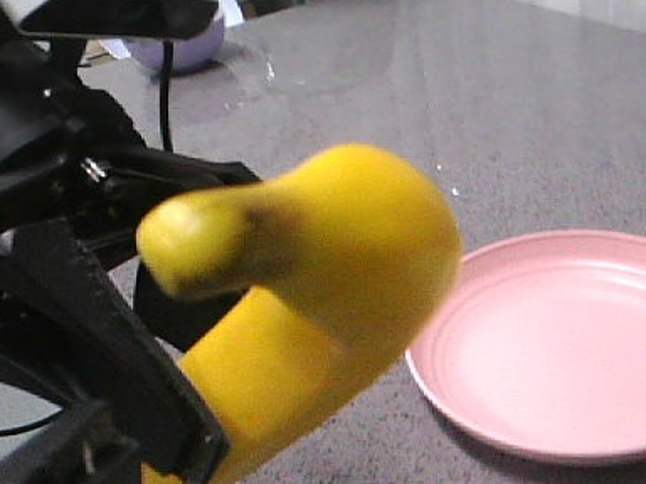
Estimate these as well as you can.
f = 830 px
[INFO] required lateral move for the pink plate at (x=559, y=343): Right
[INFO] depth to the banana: 6.4 inches
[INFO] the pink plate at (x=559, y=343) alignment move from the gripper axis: Right 3.8 inches and down 6.7 inches
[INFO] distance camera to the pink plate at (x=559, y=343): 19.7 inches
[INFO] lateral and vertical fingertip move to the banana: Left 0.5 inches and up 0.4 inches
